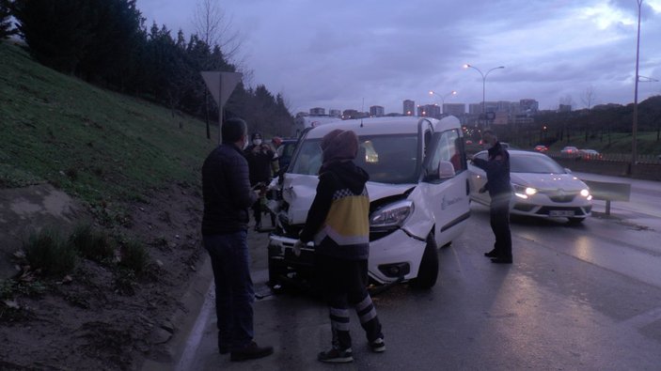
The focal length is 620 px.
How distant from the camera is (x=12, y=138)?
9.71 meters

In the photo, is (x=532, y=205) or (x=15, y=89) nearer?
(x=532, y=205)

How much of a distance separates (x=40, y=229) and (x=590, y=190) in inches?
491

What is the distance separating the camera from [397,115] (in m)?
11.0

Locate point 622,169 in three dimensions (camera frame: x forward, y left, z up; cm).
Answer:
(3353, -1594, 87)

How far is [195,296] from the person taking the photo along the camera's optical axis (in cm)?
759

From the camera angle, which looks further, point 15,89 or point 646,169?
point 646,169

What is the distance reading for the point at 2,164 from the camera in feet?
25.7

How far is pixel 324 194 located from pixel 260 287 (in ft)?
11.2

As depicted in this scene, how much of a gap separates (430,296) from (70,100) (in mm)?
14872

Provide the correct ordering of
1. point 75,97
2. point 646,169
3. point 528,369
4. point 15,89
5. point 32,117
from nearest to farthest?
1. point 528,369
2. point 32,117
3. point 15,89
4. point 75,97
5. point 646,169

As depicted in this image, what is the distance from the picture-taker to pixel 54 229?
255 inches

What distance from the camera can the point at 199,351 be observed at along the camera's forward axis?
225 inches

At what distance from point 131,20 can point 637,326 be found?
39.4 meters

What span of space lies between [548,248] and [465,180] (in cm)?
225

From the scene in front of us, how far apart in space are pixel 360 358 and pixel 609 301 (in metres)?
3.46

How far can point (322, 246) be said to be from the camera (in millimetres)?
5102

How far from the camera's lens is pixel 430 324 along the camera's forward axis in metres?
6.29

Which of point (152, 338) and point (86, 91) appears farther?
point (86, 91)

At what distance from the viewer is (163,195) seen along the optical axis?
1204cm

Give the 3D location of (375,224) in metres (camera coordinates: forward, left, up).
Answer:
(6.63, -0.49, -0.43)

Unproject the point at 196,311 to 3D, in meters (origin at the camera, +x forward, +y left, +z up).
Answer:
(7.14, 1.55, -1.46)

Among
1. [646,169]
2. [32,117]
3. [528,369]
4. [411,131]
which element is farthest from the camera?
[646,169]
